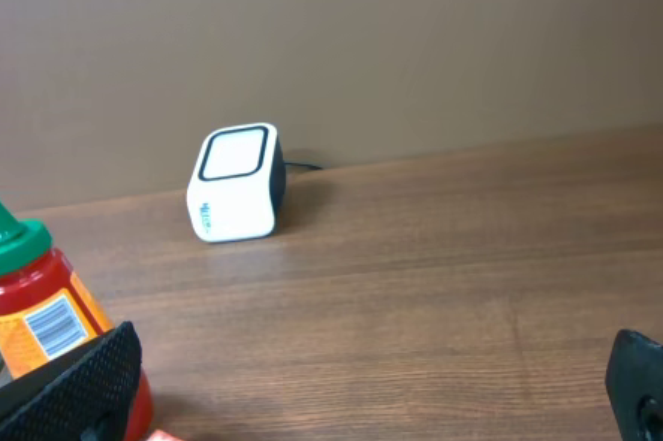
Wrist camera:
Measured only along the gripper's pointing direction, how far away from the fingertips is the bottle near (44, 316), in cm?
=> 12.8cm
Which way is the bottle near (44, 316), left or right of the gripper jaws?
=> left
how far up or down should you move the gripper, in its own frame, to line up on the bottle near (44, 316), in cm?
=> down: 10.3cm
